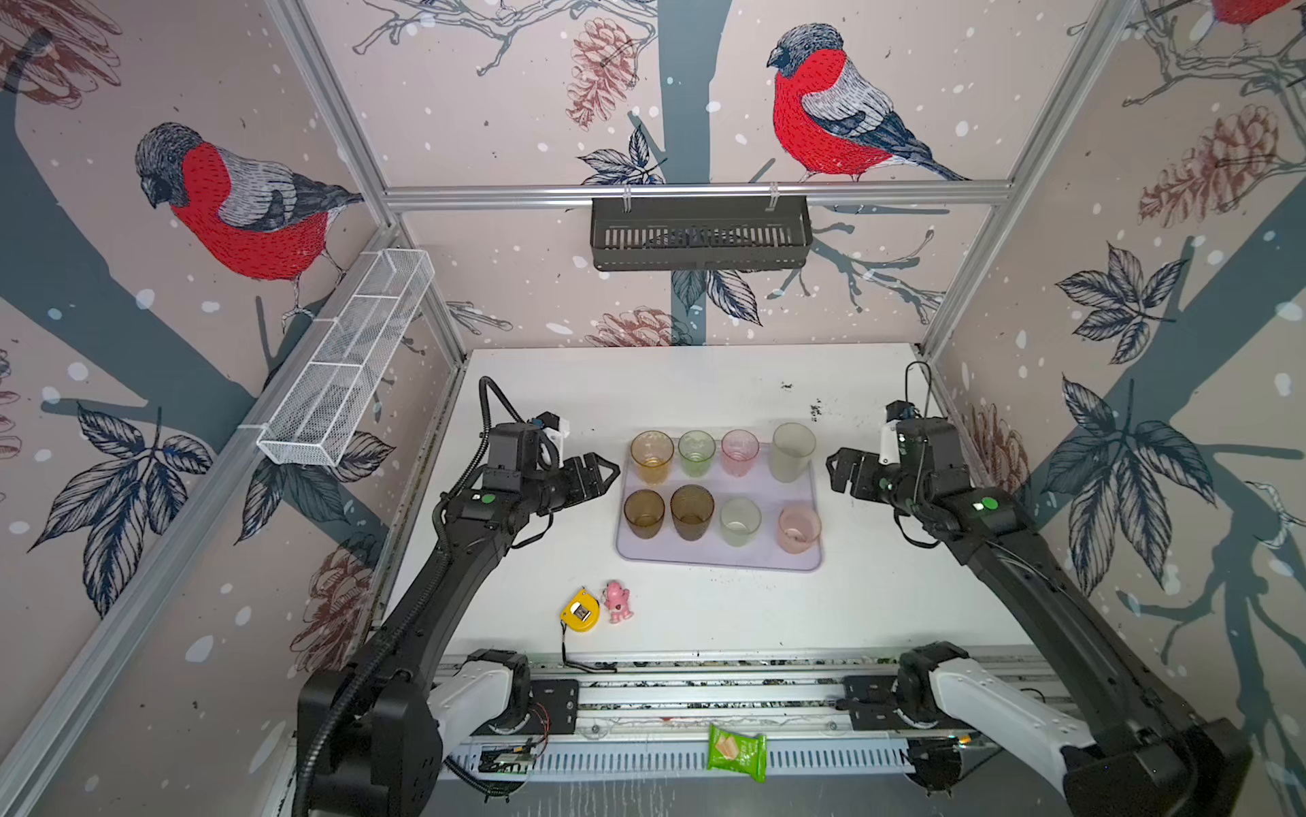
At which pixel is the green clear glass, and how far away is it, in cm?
(696, 449), 100.2 cm
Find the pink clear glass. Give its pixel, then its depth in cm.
(740, 451), 102.1 cm
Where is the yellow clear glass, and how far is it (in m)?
(651, 451), 0.953 m
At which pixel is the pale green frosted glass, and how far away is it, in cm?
(793, 444), 93.1 cm
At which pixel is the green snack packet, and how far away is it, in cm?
(725, 747), 69.7 cm
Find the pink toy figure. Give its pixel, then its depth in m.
(615, 596), 0.830 m
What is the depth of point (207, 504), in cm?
56.6
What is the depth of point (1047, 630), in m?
0.456
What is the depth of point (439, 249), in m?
1.050
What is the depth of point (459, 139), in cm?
89.3
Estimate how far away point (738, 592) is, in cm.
85.8
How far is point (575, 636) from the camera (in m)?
0.811
